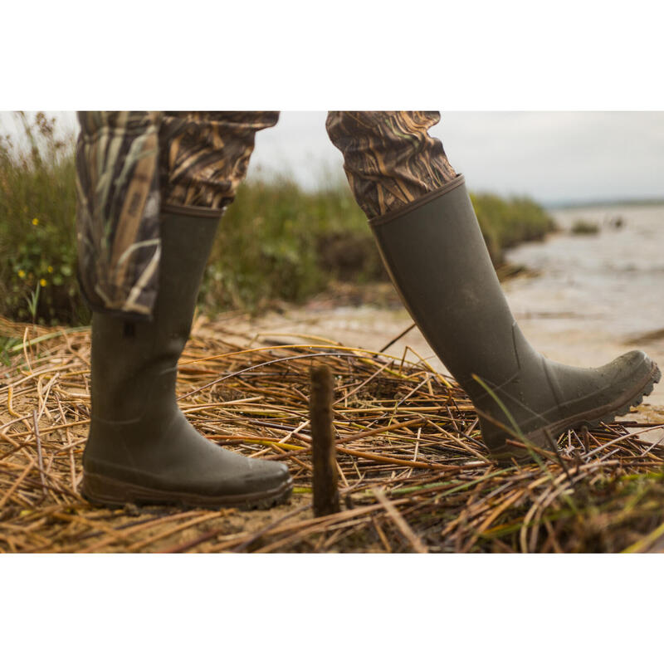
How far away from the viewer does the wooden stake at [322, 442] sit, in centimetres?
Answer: It's 132.4 cm away.
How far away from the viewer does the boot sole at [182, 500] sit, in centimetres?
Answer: It's 143.6 cm away.
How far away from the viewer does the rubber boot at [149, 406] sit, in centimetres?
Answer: It's 142.7 cm away.
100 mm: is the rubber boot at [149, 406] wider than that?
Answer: Yes
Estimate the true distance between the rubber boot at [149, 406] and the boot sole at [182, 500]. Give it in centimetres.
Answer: Just about 14.8 cm.
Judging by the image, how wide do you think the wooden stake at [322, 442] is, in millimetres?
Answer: About 30 mm.
